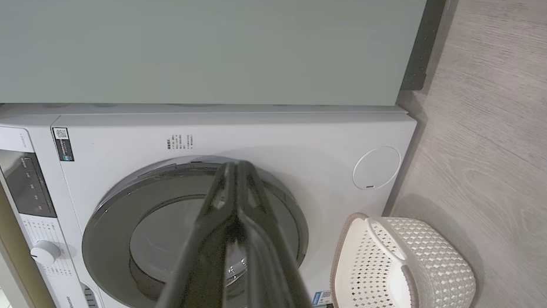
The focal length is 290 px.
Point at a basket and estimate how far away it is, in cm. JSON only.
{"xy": [419, 276], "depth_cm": 47.7}
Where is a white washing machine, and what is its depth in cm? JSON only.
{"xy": [106, 167], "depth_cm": 56.3}
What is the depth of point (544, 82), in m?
0.404
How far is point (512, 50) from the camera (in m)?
0.451
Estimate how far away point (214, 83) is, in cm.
53.1
